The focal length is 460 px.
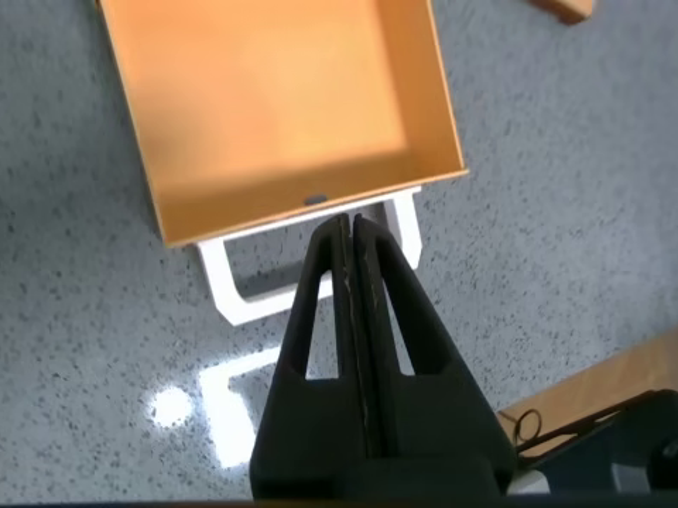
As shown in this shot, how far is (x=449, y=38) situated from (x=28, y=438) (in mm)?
409

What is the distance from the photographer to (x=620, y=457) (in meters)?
0.481

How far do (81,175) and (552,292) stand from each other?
386mm

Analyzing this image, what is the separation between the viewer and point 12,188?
0.254 metres

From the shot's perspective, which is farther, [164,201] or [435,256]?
[435,256]

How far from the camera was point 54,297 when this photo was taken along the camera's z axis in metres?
0.263

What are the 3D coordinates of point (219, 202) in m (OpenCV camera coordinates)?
(-0.080, -0.034, 0.299)

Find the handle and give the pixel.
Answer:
[239, 282]

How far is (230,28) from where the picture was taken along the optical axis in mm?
295

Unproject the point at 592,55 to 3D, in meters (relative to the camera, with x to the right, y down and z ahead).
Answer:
(0.233, -0.183, 0.430)

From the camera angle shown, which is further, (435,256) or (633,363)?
(633,363)

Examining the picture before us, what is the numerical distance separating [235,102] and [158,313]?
149 millimetres

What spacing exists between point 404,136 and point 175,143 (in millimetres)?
166

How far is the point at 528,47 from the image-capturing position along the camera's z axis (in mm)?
401

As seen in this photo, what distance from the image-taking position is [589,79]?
0.430 metres

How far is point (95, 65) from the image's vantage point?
27.0 centimetres

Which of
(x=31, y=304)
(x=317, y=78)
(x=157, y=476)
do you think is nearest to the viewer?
(x=31, y=304)

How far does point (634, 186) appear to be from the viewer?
1.489 ft
